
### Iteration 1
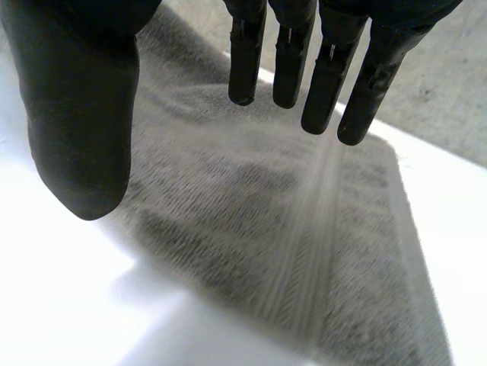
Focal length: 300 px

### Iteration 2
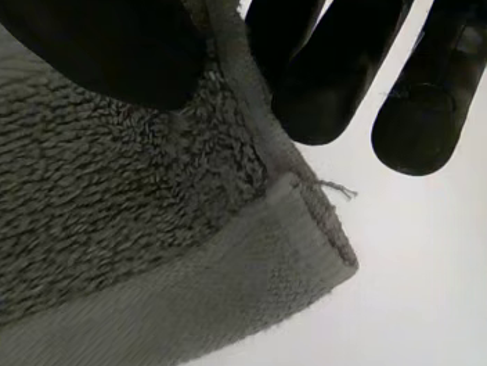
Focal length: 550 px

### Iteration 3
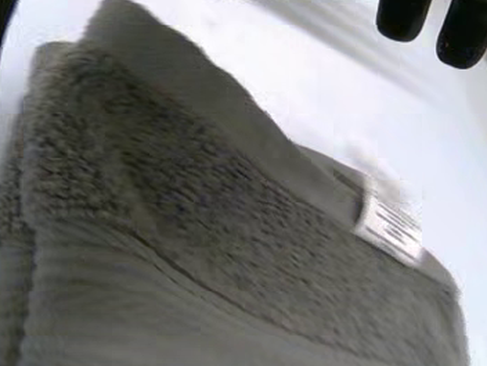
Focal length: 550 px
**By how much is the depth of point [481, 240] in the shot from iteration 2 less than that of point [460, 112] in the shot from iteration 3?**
10.6 cm

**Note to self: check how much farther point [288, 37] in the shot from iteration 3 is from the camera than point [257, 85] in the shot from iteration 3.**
5.7 cm

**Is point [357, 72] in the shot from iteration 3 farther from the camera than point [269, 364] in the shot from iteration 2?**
yes

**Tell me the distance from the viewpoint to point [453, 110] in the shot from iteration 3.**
51.8 cm

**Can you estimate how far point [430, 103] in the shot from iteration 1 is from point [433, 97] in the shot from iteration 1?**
1.2 cm

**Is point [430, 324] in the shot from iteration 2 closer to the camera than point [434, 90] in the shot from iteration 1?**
yes

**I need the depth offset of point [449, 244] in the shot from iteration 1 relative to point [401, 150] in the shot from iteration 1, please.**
-15.4 cm

